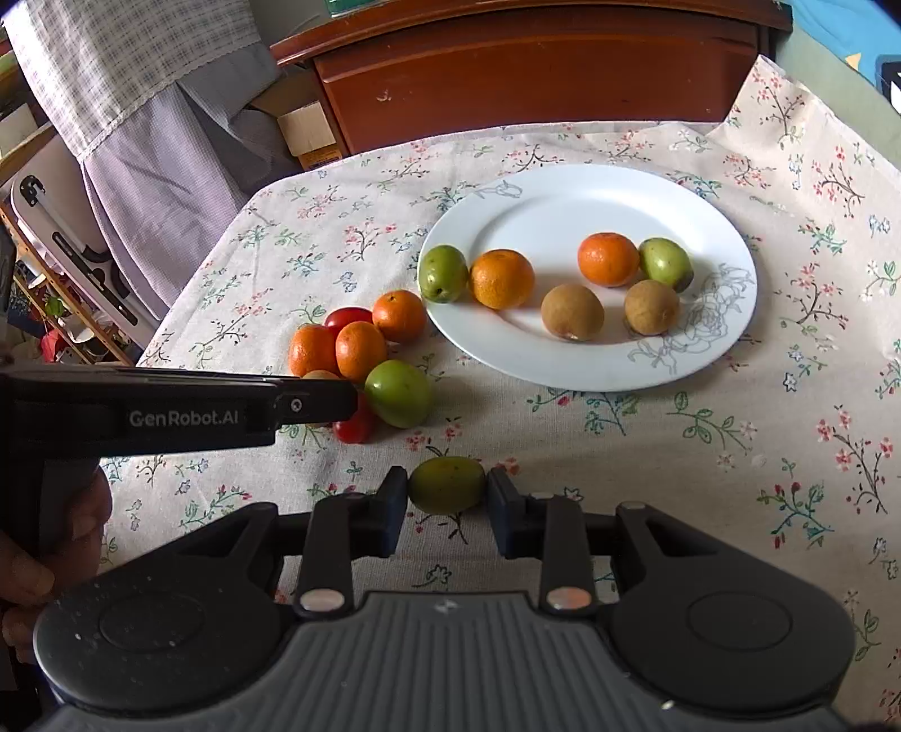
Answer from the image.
From the camera's viewpoint, the closer of the orange at x=502, y=275 and the white plate is the orange.
From the image, the width of the orange at x=502, y=275 is estimated at 33 millimeters.
The distance from the camera to the oval green fruit at x=664, y=260 is 188 millimeters.
Going straight from the white plate at x=539, y=211 to the oval green fruit at x=664, y=260 covers 111 millimeters.
